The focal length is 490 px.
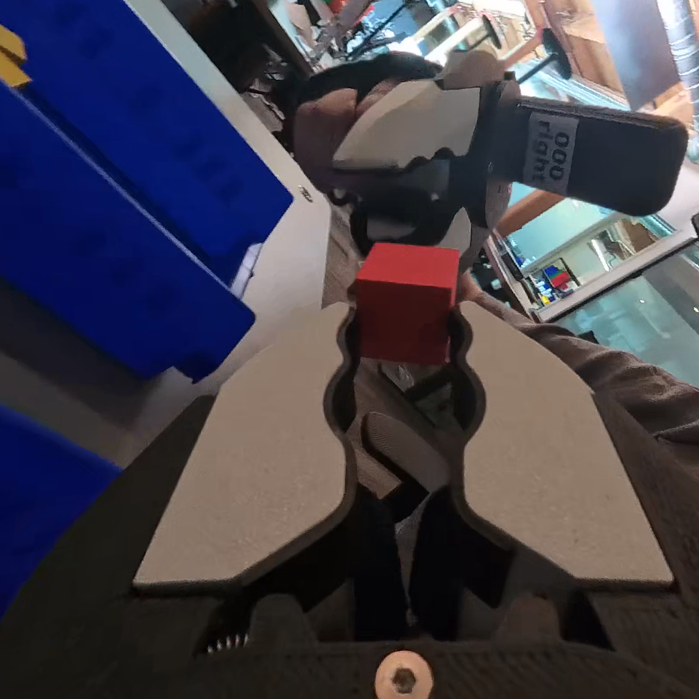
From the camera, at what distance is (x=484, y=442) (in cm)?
8.1

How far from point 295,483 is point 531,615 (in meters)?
0.038

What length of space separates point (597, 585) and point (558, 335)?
0.471 m

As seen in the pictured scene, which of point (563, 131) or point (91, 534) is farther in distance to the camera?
point (563, 131)

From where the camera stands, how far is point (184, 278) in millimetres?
294

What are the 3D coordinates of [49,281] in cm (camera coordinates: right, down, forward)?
(-16.9, -3.9, 30.6)

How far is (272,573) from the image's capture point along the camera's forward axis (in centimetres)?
6.6

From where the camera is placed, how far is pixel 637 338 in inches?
167.26

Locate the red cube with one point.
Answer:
[407,309]

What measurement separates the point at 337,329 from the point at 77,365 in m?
0.259

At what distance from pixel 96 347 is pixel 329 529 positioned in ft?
1.012

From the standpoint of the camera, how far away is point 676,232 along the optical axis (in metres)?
4.367

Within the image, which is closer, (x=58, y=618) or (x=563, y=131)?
(x=58, y=618)

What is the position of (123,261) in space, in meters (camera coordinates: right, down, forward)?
(-0.123, -0.049, 0.291)

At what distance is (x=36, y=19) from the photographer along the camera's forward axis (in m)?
0.394

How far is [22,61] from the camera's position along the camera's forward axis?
0.388 m

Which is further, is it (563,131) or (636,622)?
(563,131)

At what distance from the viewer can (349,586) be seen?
0.422 meters
